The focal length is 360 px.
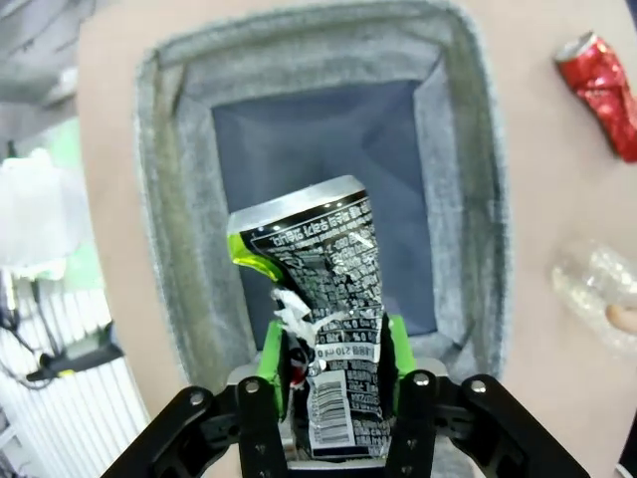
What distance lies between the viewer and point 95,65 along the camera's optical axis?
27.0cm

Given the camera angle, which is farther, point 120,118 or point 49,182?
point 49,182

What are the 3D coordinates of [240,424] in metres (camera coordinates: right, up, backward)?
(-0.021, -0.048, -0.090)

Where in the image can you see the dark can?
(314,269)

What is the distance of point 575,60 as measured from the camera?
22.4 centimetres

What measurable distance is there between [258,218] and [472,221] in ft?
0.650

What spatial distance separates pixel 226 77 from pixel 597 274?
1.272ft

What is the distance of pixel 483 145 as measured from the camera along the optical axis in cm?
21.2

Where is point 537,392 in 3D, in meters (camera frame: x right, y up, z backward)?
(0.231, -0.151, -0.307)

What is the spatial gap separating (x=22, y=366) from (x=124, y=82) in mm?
554

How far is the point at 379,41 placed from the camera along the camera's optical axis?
0.244 m

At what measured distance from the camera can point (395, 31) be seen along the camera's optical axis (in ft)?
0.765

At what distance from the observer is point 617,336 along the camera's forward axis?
294 millimetres

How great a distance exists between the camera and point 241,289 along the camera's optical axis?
292 mm

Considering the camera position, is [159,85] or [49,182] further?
[49,182]

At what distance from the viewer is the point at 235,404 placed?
0.101m

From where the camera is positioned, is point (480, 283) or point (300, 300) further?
point (480, 283)

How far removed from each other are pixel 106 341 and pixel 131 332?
0.549 feet
